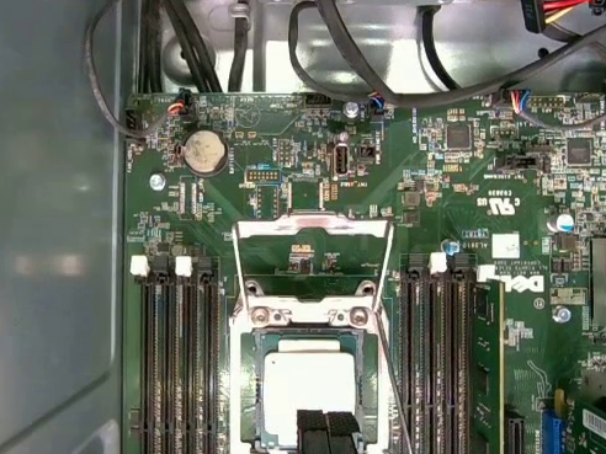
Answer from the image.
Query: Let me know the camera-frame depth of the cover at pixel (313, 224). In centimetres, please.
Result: 23.5 centimetres.
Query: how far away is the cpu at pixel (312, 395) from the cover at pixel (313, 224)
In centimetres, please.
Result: About 8.0 centimetres apart.
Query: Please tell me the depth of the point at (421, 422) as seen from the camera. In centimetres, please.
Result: Close to 23.3 centimetres.
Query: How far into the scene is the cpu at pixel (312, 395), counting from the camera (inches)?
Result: Maybe 8.9 inches.
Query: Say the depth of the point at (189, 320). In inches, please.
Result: It's 9.1 inches away.
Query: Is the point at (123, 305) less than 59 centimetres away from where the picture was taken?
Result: yep
